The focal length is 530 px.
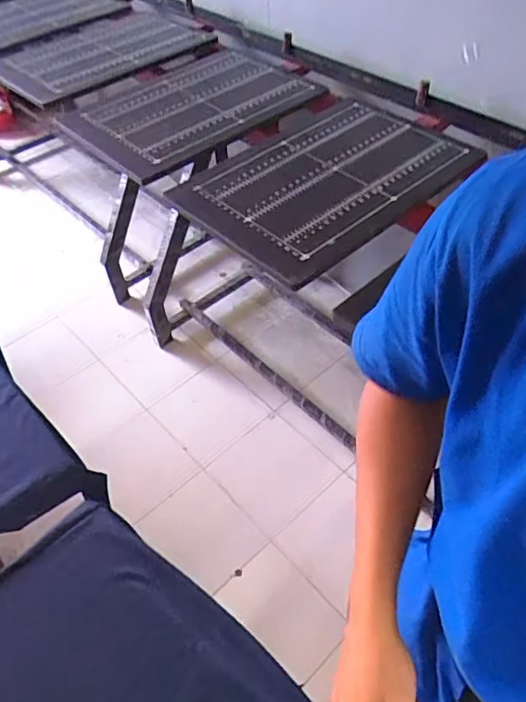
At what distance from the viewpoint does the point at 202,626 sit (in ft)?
1.905

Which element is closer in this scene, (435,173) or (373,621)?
(373,621)

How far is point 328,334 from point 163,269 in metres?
0.658

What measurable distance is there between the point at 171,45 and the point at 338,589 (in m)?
1.680

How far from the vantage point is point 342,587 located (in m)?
1.467

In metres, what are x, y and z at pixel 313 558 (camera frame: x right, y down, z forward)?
(0.143, 0.593, 1.524)

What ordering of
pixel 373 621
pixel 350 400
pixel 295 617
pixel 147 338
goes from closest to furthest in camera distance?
pixel 373 621 < pixel 295 617 < pixel 350 400 < pixel 147 338

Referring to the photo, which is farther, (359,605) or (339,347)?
(339,347)

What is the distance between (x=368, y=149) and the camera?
4.011 ft

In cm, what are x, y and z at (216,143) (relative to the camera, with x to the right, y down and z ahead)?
(-11.1, -49.8, 127.9)

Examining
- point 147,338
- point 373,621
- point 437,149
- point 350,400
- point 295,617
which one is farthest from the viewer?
point 147,338

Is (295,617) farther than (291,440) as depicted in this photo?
No

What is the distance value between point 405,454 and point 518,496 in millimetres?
226

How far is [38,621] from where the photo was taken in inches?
23.59

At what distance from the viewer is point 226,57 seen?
158.4 centimetres

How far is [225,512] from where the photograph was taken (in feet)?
5.269

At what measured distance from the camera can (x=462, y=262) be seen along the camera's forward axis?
0.298m

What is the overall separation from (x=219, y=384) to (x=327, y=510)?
60.0cm

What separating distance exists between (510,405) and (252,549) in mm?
1365

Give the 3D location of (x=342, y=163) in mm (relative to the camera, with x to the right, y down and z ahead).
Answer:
(178, -418, 1191)

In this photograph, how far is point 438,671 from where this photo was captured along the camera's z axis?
20.72 inches

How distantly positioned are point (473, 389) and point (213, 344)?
5.901 ft

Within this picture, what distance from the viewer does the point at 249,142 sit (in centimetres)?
127.6
